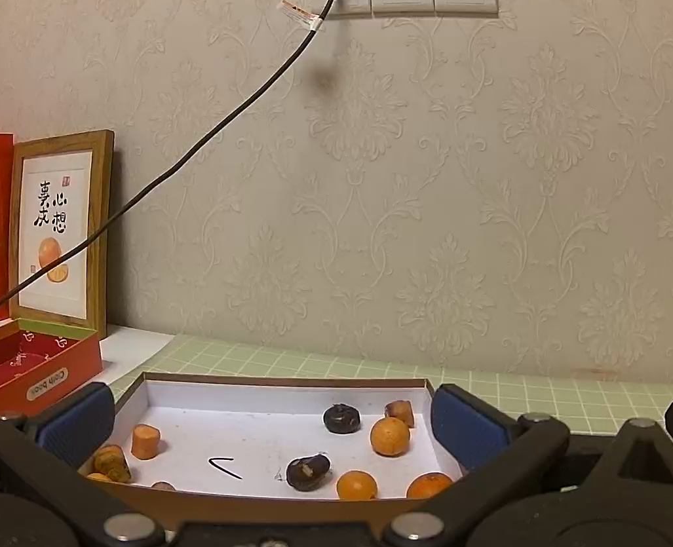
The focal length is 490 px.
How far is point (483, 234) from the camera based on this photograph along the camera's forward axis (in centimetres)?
65.3

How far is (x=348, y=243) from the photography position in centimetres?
70.4

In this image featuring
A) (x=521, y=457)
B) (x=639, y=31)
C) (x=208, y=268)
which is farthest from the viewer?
(x=208, y=268)

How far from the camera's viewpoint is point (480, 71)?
60.2 cm

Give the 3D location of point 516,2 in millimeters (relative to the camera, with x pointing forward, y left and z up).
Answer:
(565, -258, 366)

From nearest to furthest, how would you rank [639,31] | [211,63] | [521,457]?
[521,457] → [639,31] → [211,63]

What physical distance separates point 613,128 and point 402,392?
0.45 metres

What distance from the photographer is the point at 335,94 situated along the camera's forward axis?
65.8 cm

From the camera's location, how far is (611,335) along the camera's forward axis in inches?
24.84

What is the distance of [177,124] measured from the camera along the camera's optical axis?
0.73 m

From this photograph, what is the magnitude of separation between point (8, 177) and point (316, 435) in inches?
30.35

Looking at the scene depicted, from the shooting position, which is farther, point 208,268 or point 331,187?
point 208,268

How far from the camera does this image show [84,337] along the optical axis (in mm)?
626

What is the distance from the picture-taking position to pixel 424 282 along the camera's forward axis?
2.257ft

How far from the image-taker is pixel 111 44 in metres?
0.72

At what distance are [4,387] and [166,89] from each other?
52.0cm

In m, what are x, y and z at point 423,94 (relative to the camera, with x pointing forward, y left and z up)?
(0.630, -0.123, 0.242)

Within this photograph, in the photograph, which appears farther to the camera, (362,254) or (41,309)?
(41,309)

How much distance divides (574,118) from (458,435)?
0.60m

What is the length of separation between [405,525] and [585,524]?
2.7cm

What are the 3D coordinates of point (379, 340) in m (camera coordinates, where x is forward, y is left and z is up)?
(0.723, -0.064, -0.099)

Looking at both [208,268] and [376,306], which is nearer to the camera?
[376,306]

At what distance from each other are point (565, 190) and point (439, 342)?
28.2 centimetres
